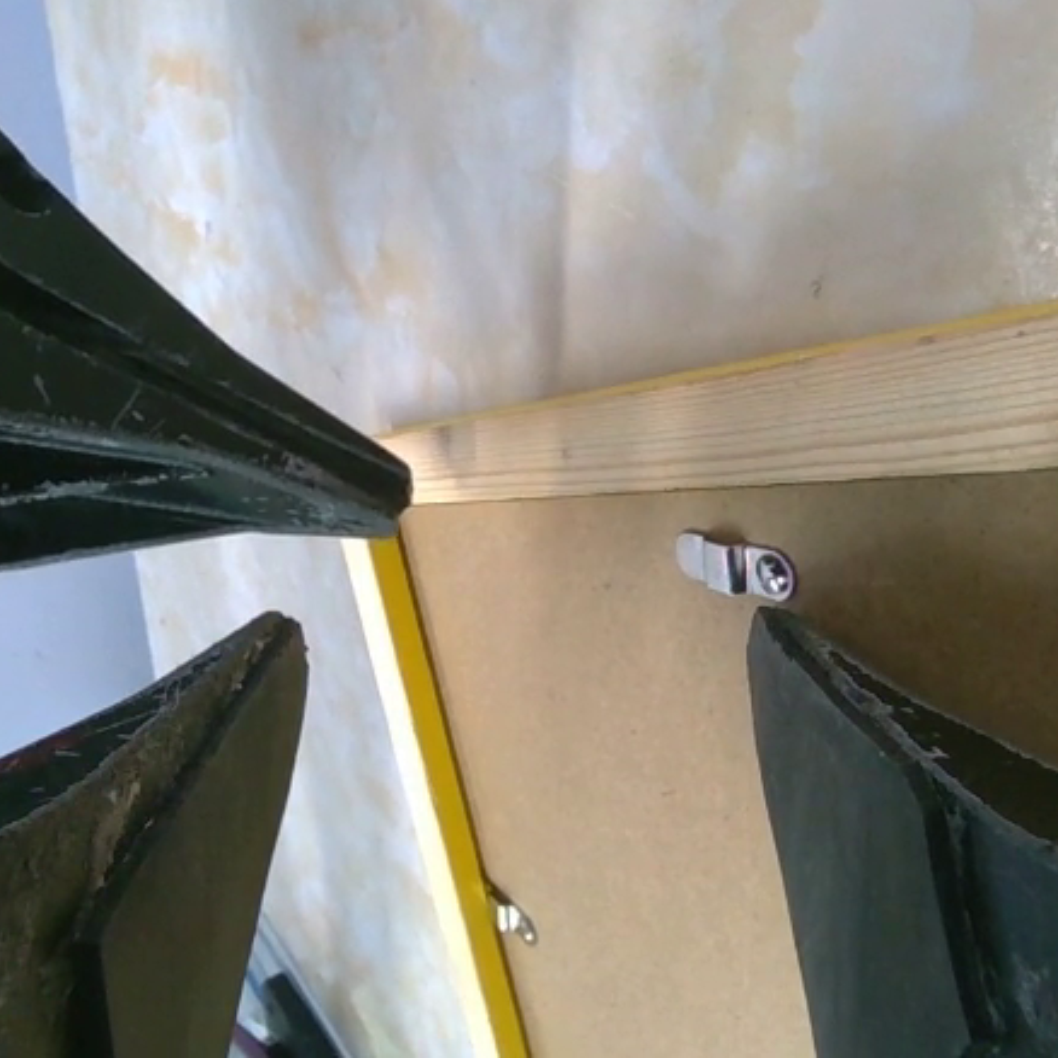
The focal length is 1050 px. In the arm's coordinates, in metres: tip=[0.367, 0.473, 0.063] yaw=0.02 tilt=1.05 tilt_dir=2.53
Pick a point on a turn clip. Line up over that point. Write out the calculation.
Turn clip: at (730, 564)
Going straight down, the gripper lands at: (681, 580)
Error right in the picture ≈ 0.011 m
Error up in the picture ≈ 0.007 m
Picture right, in the arm's axes = (cos(yaw), sin(yaw)) = (cos(0.02), sin(0.02)) = (1.000, 0.020)
Picture up, in the arm's axes = (-sin(yaw), cos(yaw)) = (-0.020, 1.000)
Move = error right × picture right + error up × picture up = 0.011 × (1.000, 0.020) + 0.007 × (-0.020, 1.000) = (0.011, 0.007) m
Goal = tip + move = (0.367, 0.473) + (0.011, 0.007) = (0.378, 0.480) m
Length of the move = √(0.011² + 0.007²) = 0.013 m
Lined up before moving (within 0.02 m)? 0.013 < 0.02, so yes
